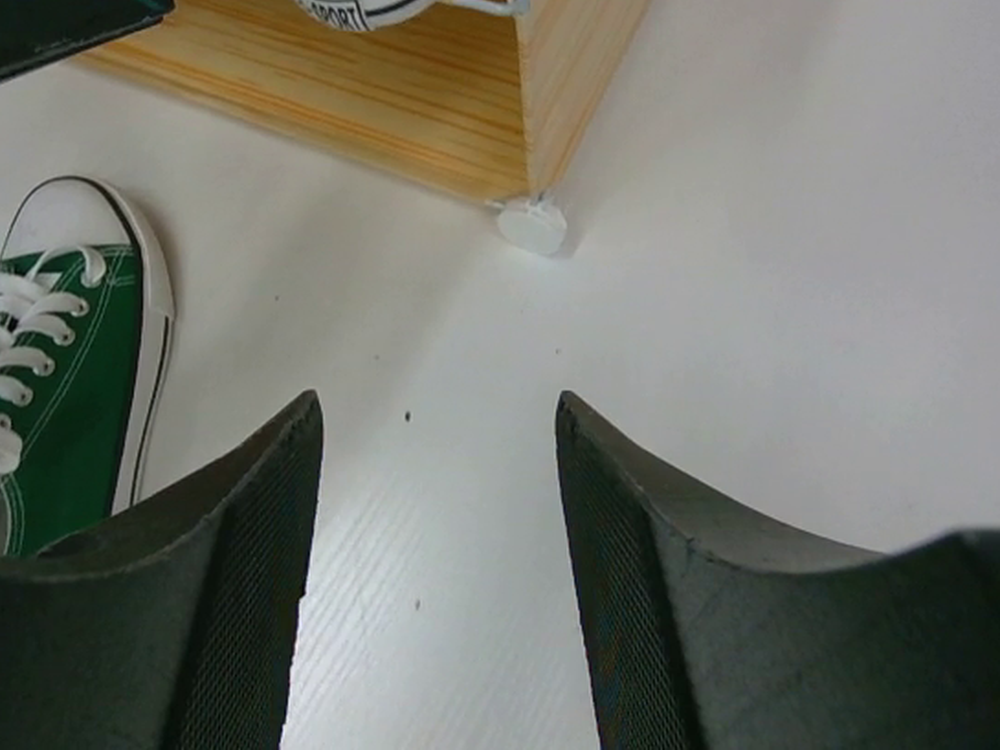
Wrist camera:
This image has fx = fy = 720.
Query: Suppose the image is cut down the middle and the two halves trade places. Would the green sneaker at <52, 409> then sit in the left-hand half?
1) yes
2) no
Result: 2)
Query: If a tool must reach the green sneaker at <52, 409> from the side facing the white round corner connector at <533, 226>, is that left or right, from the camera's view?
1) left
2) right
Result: 2)
